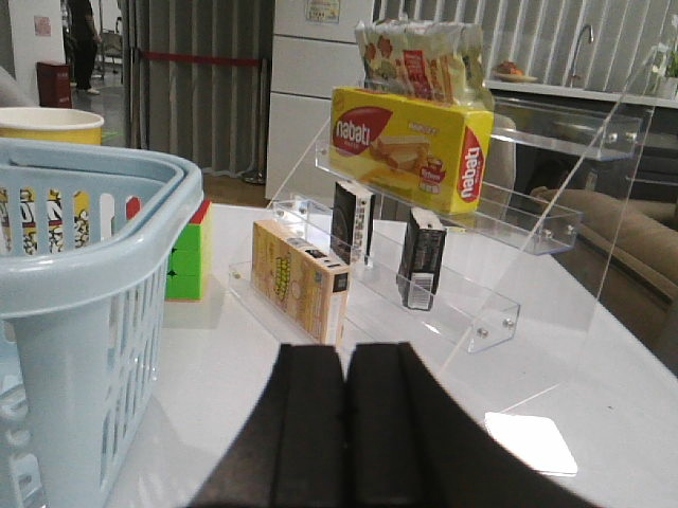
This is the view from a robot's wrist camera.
How wide does the hand have to open to take the yellow box at 420,148?
approximately 9.3 cm
How far off is the yellow box at 420,148 from whoever took this picture?
approximately 49.0 cm
Quick one: depth of the basket at 83,283?
approximately 21.1 cm
